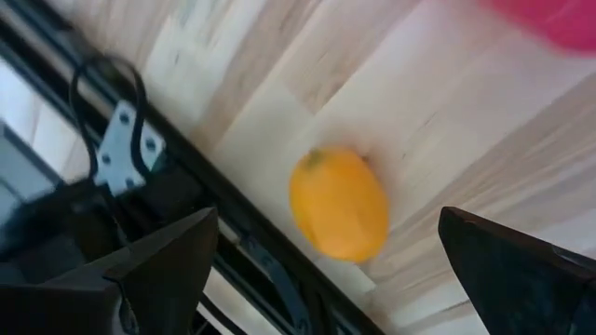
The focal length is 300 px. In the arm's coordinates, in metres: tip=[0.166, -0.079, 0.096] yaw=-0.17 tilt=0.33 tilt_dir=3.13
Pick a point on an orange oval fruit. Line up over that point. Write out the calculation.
Orange oval fruit: pixel (339, 204)
Going straight down, the gripper lands at: (369, 136)
Offset right in the picture: about -0.009 m
Offset up in the picture: about -0.027 m
Picture right, in the arm's axes = (cos(yaw), sin(yaw)) = (cos(-0.17), sin(-0.17)) = (0.986, -0.169)
Picture up, in the arm's axes = (-sin(yaw), cos(yaw)) = (0.169, 0.986)
Move = offset right * picture right + offset up * picture up = -0.009 * (0.986, -0.169) + (-0.027) * (0.169, 0.986) = (-0.013, -0.025) m
New position = tip + move = (0.166, -0.079) + (-0.013, -0.025) = (0.153, -0.104) m
Distance to move = sqrt((-0.013)^2 + (-0.025)^2) = 0.028 m
Lined up already (within 0.02 m)? 0.028 >= 0.02, so no
